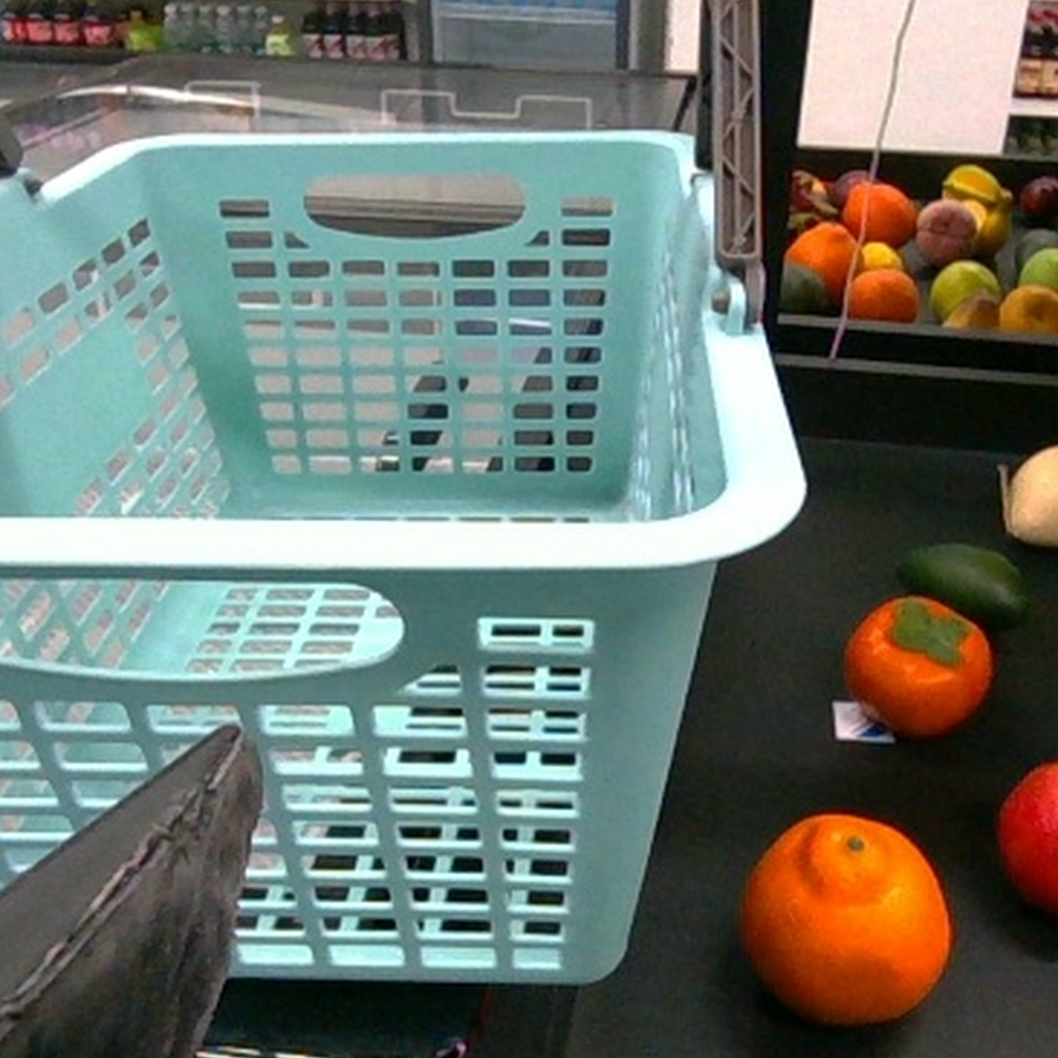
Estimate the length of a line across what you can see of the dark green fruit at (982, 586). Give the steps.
Real span ≈ 8.2 cm
Opposite edges: (912, 553), (1027, 608)
Span in the image = √((1027 − 912)² + (608 − 553)²) = 127 px
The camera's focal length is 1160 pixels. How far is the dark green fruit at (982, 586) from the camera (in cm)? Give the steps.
Distance from the camera = focal length × real span ÷ span in the image = 1160 × 8.2 ÷ 127 = 74.9 cm
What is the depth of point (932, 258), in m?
1.414
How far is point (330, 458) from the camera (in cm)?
58.5
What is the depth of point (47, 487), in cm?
41.5
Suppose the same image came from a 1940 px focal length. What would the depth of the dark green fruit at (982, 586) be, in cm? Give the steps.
Distance from the camera = focal length × real span ÷ span in the image = 1940 × 8.2 ÷ 127 = 125.3 cm
